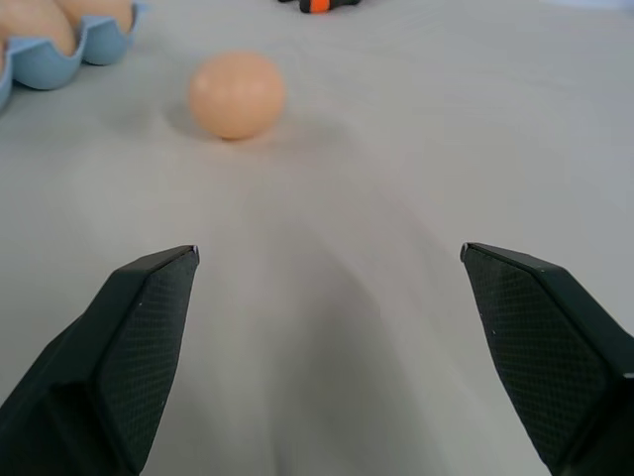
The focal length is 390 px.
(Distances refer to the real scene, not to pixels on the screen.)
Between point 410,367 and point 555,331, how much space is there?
0.195 feet

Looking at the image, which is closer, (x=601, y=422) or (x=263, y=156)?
(x=601, y=422)

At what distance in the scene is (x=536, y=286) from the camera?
2.82 inches

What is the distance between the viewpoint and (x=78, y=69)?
0.242 metres

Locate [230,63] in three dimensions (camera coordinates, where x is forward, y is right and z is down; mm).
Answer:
(177, -37, -79)

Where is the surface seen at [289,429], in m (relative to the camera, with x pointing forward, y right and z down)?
(0.104, -0.006, 0.051)

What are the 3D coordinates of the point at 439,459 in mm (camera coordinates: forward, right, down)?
(99, 33, 57)

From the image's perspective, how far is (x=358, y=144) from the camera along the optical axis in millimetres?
210

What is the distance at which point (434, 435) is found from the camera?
104mm

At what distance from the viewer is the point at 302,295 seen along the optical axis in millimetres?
137

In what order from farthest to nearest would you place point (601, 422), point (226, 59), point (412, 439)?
point (226, 59) → point (412, 439) → point (601, 422)

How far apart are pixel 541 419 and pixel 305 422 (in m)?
0.059

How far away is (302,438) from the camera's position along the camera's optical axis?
0.103 m

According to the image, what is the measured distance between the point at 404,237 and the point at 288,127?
98mm

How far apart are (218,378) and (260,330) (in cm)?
2.0

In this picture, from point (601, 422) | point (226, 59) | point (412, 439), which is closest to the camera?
point (601, 422)

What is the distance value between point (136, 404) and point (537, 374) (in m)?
0.071

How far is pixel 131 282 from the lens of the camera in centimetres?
7.1

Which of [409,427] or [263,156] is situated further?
[263,156]

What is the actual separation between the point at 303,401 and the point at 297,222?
0.074 meters

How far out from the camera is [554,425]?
0.066 meters

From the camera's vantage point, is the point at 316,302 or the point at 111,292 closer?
the point at 111,292

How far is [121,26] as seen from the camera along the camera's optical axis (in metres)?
0.231
